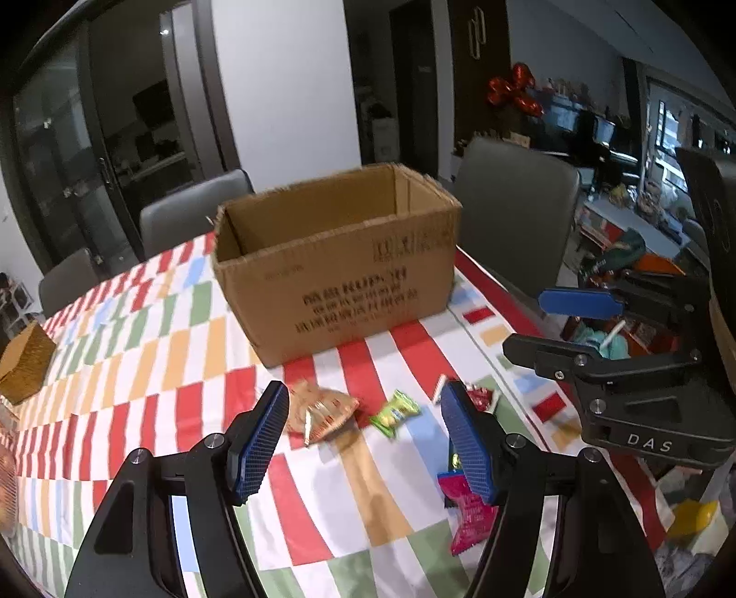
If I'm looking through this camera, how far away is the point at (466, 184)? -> 0.721 m
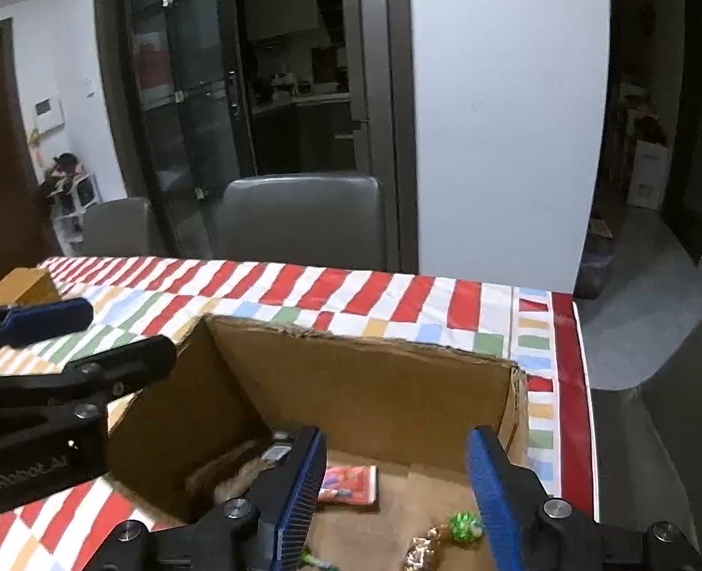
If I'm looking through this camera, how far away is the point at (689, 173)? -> 1.945 m
